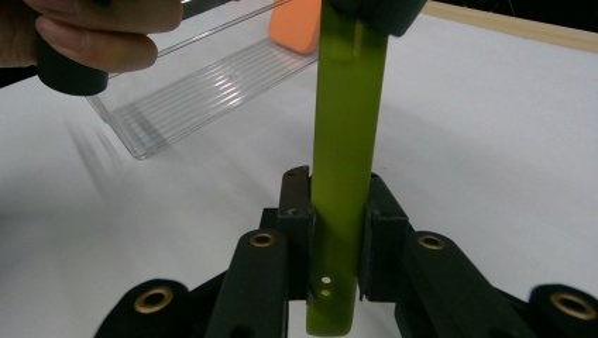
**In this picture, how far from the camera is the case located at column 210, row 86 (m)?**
Approximately 0.321 m

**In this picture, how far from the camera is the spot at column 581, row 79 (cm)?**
Approximately 26.0 cm

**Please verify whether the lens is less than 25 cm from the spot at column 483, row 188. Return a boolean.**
True

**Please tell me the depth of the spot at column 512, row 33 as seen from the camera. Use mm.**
Approximately 370 mm

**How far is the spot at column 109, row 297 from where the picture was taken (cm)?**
Approximately 17.7 cm

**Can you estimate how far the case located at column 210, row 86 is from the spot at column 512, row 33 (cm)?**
Approximately 36.5 cm

